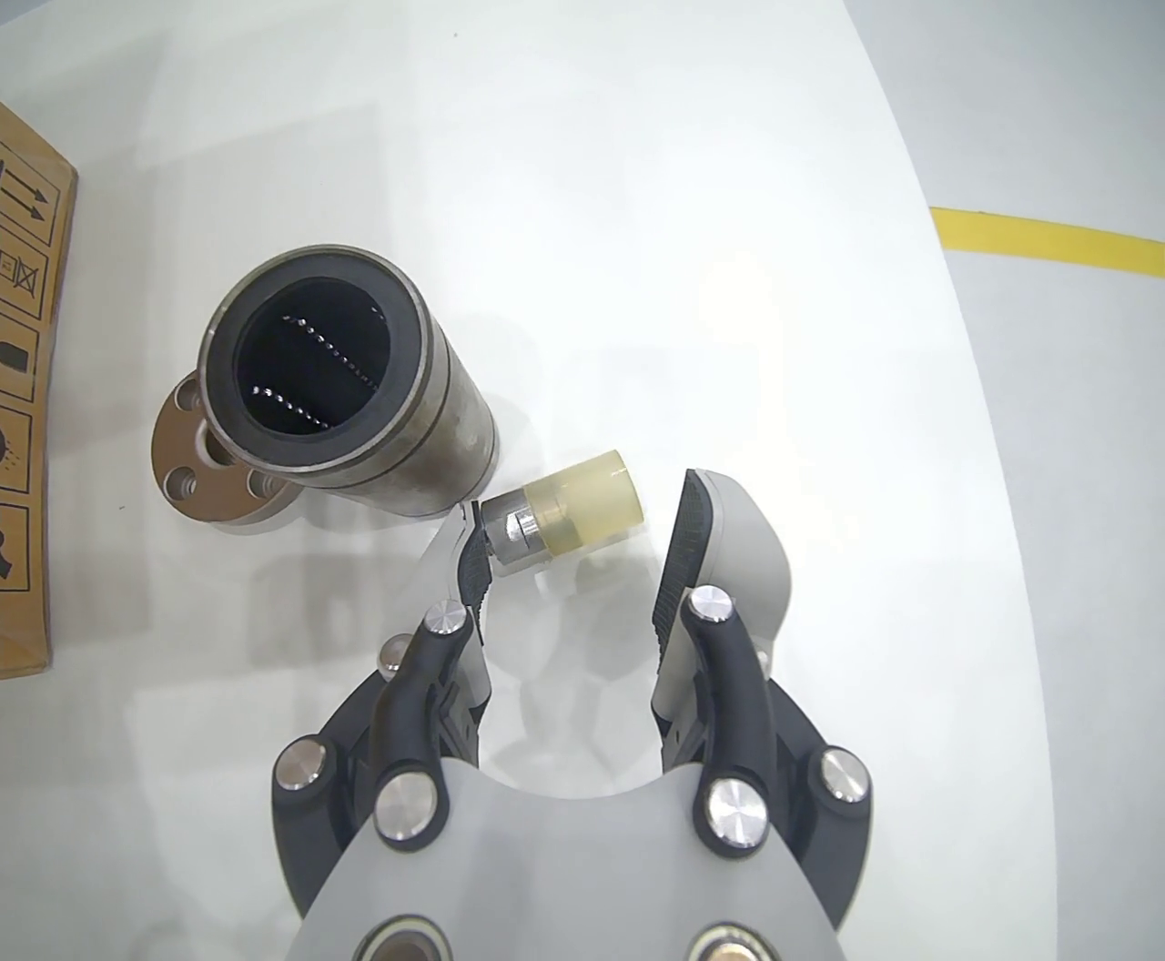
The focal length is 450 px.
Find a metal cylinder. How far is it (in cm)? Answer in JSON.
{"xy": [329, 375], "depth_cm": 12.3}
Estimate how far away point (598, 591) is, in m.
0.155
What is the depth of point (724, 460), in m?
0.159
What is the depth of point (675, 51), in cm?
18.8
